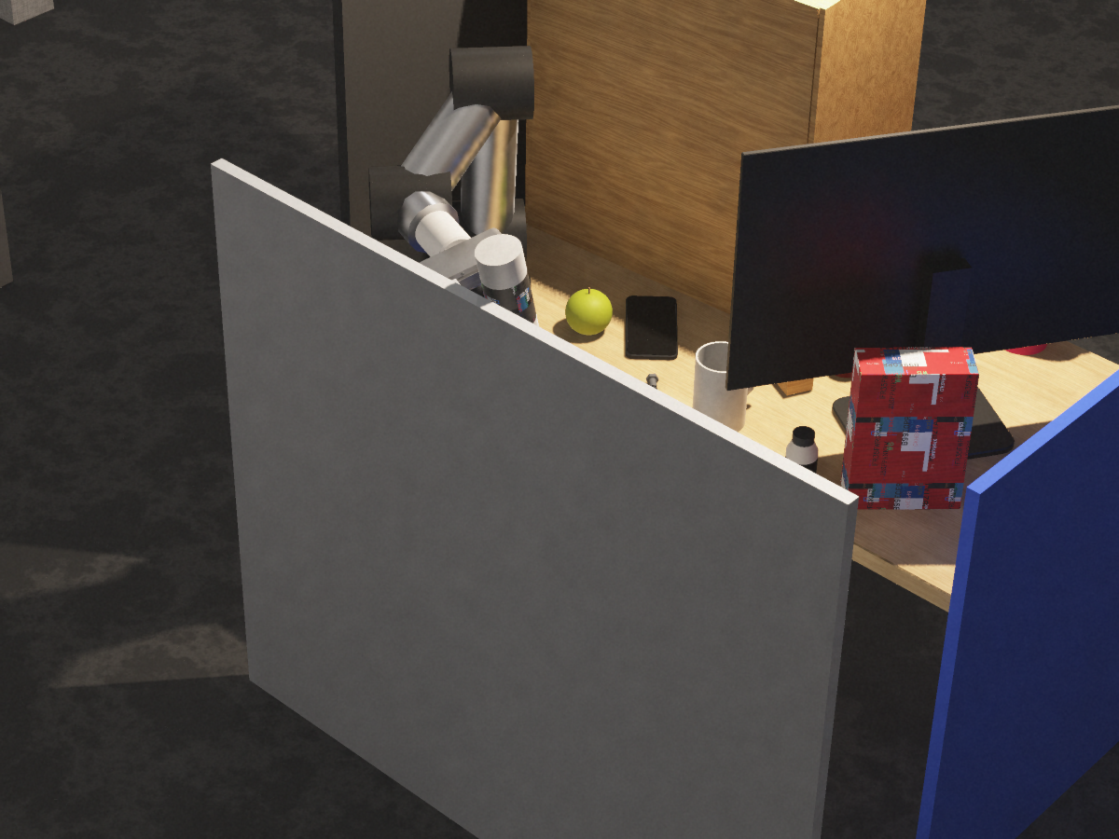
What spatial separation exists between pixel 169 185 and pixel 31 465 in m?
0.951

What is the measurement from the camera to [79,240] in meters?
4.954

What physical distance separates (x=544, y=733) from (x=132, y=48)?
2673 millimetres

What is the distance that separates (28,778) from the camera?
3752mm

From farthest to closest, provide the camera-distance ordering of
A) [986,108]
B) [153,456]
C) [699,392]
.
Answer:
[986,108]
[153,456]
[699,392]

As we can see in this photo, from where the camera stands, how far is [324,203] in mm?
5083

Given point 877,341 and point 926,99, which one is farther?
point 926,99

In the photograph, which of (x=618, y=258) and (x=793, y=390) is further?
(x=618, y=258)

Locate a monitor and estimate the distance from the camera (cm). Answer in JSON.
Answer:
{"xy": [926, 248], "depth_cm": 329.9}

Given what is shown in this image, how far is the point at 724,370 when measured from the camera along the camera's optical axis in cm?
348.5

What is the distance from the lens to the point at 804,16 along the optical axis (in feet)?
11.013

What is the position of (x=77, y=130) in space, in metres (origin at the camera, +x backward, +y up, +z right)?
(-5.301, 0.610, -1.018)

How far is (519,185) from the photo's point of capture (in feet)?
13.116

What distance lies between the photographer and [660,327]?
366.1 cm

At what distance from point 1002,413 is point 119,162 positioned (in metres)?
2.335

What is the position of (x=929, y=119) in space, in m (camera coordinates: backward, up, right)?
(-5.404, 0.646, 0.797)

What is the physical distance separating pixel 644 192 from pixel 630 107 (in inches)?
5.31

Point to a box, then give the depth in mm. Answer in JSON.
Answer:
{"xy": [909, 427], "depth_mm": 3258}

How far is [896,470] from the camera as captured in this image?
3.299 m
